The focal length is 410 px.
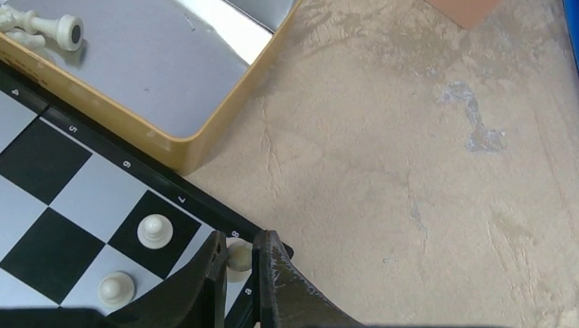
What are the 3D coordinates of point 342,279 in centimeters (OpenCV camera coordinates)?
(2.9, 6.3, 22.4)

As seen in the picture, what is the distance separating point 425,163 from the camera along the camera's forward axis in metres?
0.27

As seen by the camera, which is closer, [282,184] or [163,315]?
[163,315]

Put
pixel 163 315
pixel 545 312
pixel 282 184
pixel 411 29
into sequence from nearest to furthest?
pixel 163 315, pixel 282 184, pixel 545 312, pixel 411 29

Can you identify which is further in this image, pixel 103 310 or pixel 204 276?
pixel 103 310

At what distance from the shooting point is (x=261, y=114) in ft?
0.80

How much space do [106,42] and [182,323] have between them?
20.8 cm

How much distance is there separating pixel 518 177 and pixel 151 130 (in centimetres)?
24.3

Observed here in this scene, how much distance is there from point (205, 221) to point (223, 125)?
0.180 feet

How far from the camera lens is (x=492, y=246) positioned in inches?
10.17

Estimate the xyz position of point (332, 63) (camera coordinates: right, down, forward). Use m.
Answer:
(0.028, -0.066, 0.271)

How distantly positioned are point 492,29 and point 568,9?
3.45 inches

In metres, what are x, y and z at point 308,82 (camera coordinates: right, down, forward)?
(0.012, -0.052, 0.261)

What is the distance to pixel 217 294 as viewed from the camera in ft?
0.30

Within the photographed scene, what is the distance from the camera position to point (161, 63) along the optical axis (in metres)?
0.23

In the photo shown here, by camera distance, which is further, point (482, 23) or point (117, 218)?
point (482, 23)

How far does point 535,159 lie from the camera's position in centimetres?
29.3

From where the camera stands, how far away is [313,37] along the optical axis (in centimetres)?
27.5

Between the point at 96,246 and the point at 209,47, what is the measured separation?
13.2 centimetres

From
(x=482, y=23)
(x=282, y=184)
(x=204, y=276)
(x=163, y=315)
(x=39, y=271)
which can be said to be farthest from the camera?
(x=482, y=23)

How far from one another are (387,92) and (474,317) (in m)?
0.15

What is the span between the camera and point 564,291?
26.2cm

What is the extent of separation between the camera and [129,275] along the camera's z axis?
17.8 cm
